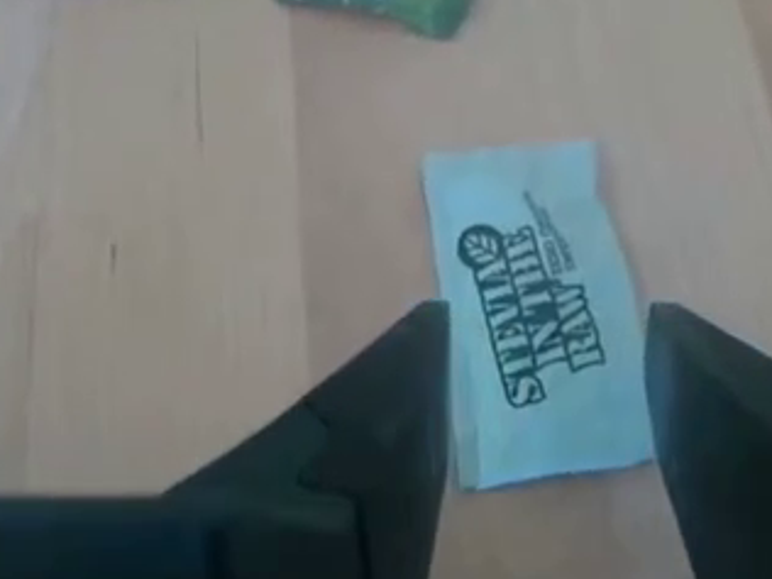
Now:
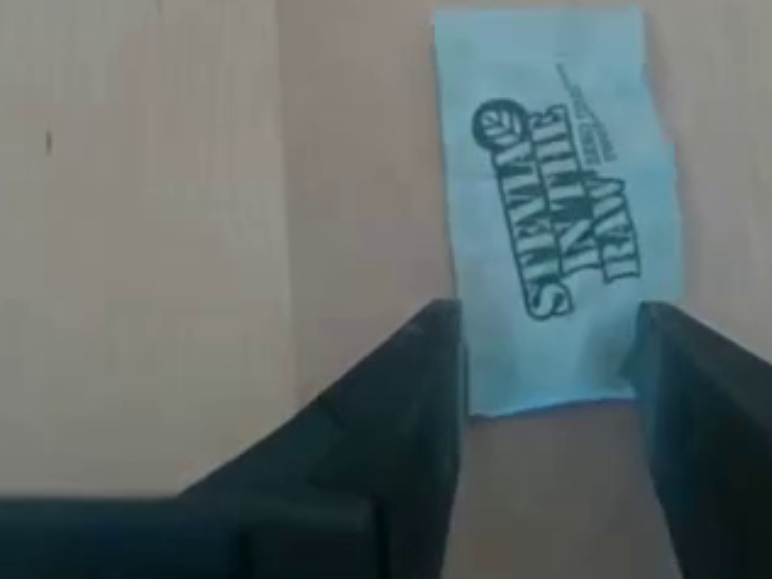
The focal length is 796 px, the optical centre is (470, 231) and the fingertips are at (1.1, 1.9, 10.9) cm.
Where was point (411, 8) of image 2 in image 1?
[404, 144]
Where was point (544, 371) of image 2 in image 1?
[524, 449]
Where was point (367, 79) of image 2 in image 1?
[373, 209]
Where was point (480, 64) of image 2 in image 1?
[462, 195]
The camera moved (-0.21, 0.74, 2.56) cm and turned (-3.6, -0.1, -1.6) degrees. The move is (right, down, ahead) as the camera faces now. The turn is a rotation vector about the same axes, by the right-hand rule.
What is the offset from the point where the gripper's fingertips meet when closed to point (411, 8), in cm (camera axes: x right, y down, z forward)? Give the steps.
Same point in image 1: (404, 144)
Lens distortion: small
Without the rotation = (404, 144) rotated by (3.6, 0.1, 1.6) degrees = (408, 91)
Disparity in y = 91 - 8 = 83 px
Pixels from centre = 91 - 231 = -140 px
Depth = (focal length * move down - pixels from centre * move ahead) / disparity = (796 * 0.74 - (-140) * 2.56) / 83 = (589.04 - (-358.4)) / 83 = 947.44 / 83 = 11.4 cm
Right of the camera = (x - centre x) * depth / focal length = (411 - 470) * 11.4 / 796 = -0.8 cm
Down from the camera = (y - centre y) * depth / focal length = (8 - 231) * 11.4 / 796 = -3.2 cm
Offset = (right, down, depth) - fingertips = (-0.8, -3.2, 11.4) - (1.1, 1.9, 10.9) = (-1.9, -5.1, 0.5) cm
If I closed now, would that point be between the fingertips? no
